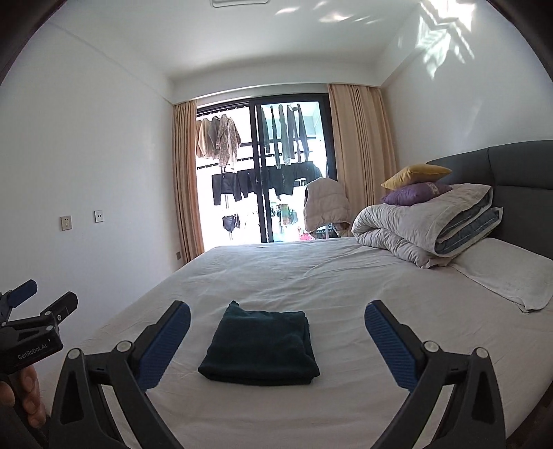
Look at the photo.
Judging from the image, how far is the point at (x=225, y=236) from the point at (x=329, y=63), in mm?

3247 mm

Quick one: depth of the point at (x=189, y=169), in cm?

231.5 cm

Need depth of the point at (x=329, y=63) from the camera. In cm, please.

198.7 cm

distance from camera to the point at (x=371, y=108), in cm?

221.1 cm

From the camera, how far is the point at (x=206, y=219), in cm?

360.3 cm

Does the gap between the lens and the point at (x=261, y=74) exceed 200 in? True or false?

False

